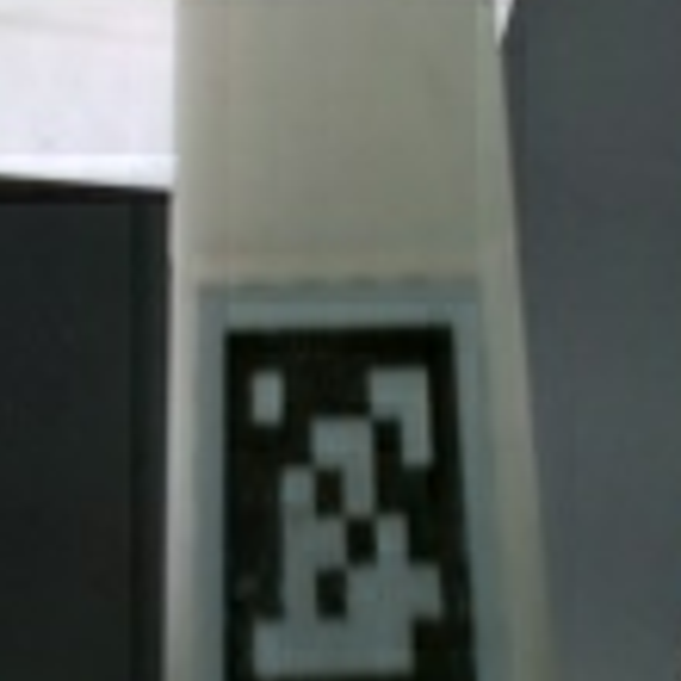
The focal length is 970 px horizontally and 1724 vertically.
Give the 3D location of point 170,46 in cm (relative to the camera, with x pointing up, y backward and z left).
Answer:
(2.7, -16.1, 2.8)

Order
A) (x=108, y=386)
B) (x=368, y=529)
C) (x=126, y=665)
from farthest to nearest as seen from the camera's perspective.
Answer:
1. (x=126, y=665)
2. (x=108, y=386)
3. (x=368, y=529)

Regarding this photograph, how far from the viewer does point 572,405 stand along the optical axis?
10.54 inches

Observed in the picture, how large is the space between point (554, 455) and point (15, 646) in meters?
0.164

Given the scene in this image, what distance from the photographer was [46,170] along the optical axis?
0.170 m

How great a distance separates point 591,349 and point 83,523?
14.0 cm

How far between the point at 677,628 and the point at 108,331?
20.1 cm

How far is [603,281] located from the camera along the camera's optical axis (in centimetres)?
24.6

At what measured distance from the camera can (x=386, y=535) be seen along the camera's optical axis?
0.074 m

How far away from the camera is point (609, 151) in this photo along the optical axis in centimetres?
22.6

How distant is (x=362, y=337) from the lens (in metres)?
0.078

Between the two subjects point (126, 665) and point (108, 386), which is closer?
point (108, 386)

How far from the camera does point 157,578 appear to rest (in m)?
0.286

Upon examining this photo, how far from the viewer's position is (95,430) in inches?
9.86

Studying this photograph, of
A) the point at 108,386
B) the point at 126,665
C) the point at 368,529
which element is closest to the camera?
the point at 368,529

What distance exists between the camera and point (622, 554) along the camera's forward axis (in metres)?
0.304

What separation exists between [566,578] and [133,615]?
0.134 meters

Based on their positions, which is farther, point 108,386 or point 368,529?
point 108,386

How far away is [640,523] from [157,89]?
187mm

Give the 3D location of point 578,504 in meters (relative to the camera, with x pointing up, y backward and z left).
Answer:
(-0.027, -0.289, -0.069)

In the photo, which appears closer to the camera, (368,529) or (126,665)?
(368,529)

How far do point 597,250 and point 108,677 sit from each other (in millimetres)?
169

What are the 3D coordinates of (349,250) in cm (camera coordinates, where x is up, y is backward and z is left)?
(0.4, -8.0, -0.1)
